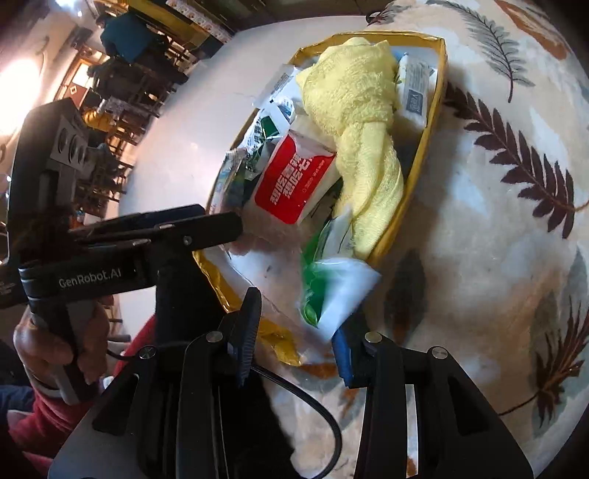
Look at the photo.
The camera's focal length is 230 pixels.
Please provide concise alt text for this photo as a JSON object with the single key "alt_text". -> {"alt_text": "A black gripper reaches into a gold-rimmed container of packets and a yellow cloth on a leaf-patterned surface."}
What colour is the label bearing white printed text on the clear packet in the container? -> Red
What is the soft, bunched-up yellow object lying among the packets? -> A cloth or small towel
The shiny gold-foil box at (440, 74) or point (460, 130), farther from camera? Tell me briefly. -> Farther: point (460, 130)
